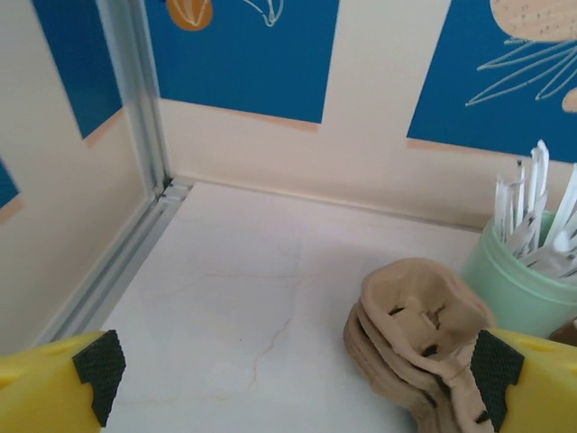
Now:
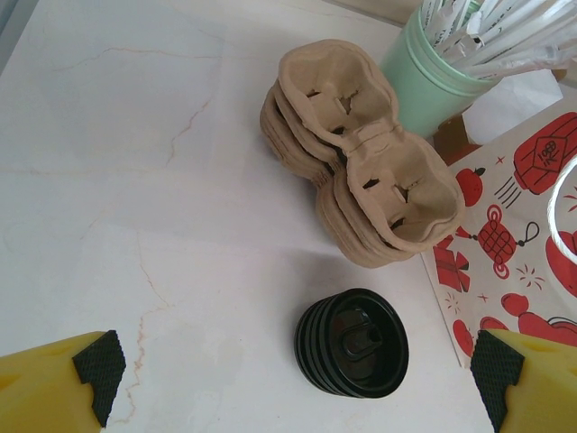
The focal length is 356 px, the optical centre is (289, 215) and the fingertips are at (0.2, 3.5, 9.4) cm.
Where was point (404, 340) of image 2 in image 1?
out of view
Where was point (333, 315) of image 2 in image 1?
out of view
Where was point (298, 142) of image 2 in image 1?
[389, 367]
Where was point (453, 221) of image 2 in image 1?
out of view
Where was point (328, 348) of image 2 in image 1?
out of view
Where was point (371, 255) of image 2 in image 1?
out of view
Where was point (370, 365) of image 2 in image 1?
out of view
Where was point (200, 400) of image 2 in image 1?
out of view
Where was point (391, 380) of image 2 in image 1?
out of view
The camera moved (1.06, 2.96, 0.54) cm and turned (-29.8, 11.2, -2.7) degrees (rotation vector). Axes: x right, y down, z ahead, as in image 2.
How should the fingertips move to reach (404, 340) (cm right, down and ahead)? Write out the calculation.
In image 1: out of view, so can't triangulate
Depth by eye ≈ 32.0 cm
Right of the camera ≈ 10.5 cm
Down from the camera ≈ 11.3 cm
From the fingertips = (right, down, depth) − fingertips = (10.5, 11.3, 32.0) − (0.2, 3.5, 9.4) = (10.3, 7.8, 22.6) cm
Would the fingertips close on that exact spot? no
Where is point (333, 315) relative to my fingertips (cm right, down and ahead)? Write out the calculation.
In image 1: out of view, so can't triangulate
Depth by eye ≈ 30.4 cm
Right of the camera = (x − centre x) × depth ÷ focal length = (333 − 289) × 30.4 ÷ 356 = 3.8 cm
Down from the camera = (y − centre y) × depth ÷ focal length = (315 − 215) × 30.4 ÷ 356 = 8.5 cm
From the fingertips = (right, down, depth) − fingertips = (3.8, 8.5, 30.4) − (0.2, 3.5, 9.4) = (3.6, 5.0, 21.0) cm
Would the fingertips close on that exact spot? no
